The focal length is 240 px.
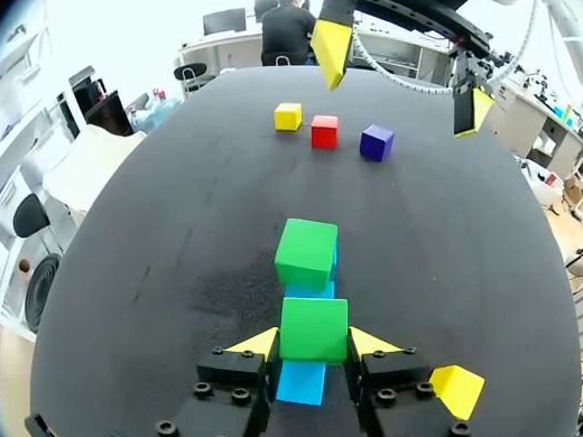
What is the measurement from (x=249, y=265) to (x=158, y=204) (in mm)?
144

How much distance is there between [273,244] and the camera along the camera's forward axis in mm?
199

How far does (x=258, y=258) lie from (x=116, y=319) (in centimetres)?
15.2

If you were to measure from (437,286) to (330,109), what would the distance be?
1.029ft

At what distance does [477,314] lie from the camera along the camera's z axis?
0.14 metres

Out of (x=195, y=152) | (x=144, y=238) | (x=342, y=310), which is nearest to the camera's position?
(x=342, y=310)

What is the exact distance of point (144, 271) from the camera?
19.0 cm

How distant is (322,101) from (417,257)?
0.32 m

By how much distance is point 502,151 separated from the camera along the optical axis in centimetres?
29.4

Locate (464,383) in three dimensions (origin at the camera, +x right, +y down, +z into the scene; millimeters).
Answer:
(104, 99, 87)

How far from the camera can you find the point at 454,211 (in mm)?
210

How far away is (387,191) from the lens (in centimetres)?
23.2

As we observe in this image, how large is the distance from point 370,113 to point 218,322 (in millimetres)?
364

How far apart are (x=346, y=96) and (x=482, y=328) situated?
0.42 m

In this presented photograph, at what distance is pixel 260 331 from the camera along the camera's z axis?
15.3cm

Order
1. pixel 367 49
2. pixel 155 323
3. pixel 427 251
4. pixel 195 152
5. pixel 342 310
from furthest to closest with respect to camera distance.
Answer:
pixel 367 49 > pixel 195 152 > pixel 427 251 > pixel 155 323 > pixel 342 310

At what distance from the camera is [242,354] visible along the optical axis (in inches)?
2.92

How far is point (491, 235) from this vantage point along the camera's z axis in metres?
0.19

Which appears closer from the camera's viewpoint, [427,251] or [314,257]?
[314,257]

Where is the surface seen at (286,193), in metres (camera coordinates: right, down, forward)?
(-0.005, -0.025, 0.237)

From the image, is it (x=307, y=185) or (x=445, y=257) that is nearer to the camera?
(x=445, y=257)

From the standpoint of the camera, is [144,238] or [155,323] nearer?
[155,323]

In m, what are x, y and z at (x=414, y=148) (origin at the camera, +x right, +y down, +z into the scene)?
(0.165, -0.100, 0.283)
